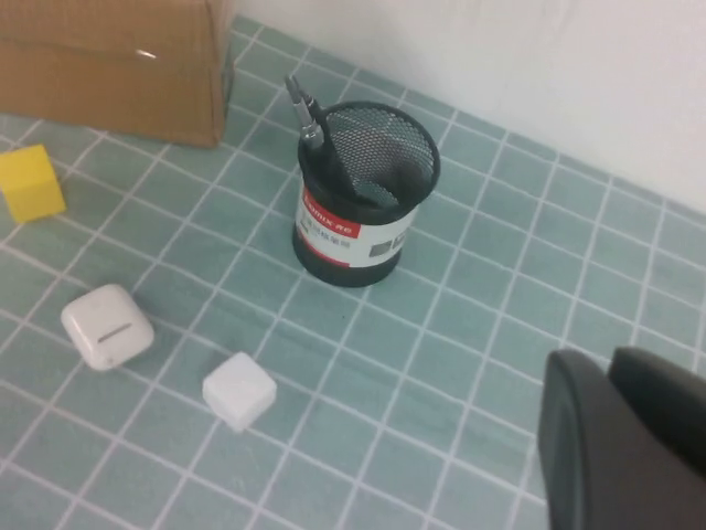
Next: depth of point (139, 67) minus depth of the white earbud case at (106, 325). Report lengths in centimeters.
7.4 centimetres
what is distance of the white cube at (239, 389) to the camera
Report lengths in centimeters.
44.6 centimetres
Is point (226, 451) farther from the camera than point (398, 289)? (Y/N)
N
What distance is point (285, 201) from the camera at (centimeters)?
59.4 centimetres
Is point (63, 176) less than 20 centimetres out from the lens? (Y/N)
N
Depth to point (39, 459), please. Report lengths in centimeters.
41.8 centimetres
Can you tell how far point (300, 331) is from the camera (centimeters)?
51.6 centimetres
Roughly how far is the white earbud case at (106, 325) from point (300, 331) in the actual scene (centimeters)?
14.3 centimetres
